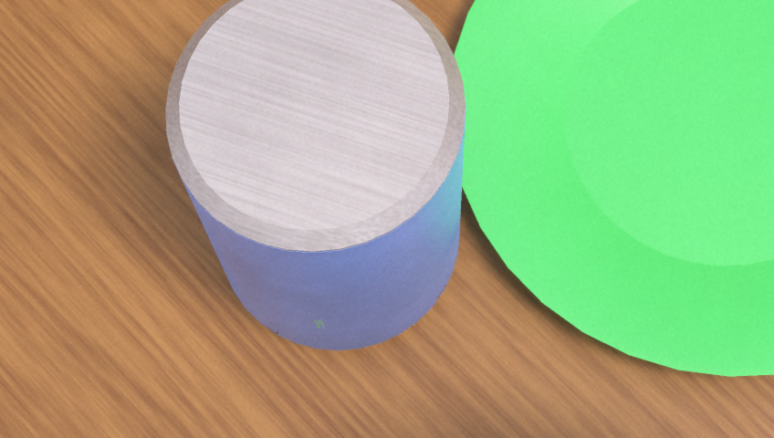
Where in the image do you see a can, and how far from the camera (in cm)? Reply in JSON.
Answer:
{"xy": [324, 161], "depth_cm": 36.2}

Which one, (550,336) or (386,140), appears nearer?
(386,140)

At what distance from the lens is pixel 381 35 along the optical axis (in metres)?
0.372

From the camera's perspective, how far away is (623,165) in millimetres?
472

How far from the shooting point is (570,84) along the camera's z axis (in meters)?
0.481

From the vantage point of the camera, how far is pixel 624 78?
1.580ft

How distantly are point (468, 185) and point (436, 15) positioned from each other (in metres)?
0.067

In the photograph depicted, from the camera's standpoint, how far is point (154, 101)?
48.8 cm

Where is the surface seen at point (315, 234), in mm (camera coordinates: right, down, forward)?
(-17, 4, 357)

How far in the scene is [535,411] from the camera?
1.485 feet

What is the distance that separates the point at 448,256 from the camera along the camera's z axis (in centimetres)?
43.5

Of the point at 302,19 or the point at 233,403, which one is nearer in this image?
the point at 302,19

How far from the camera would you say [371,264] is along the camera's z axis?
0.378m

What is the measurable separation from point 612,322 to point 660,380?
0.025m

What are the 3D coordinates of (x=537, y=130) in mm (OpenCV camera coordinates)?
(47, -28, 472)

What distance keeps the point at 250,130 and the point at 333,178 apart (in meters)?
0.024

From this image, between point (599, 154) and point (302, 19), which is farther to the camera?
point (599, 154)
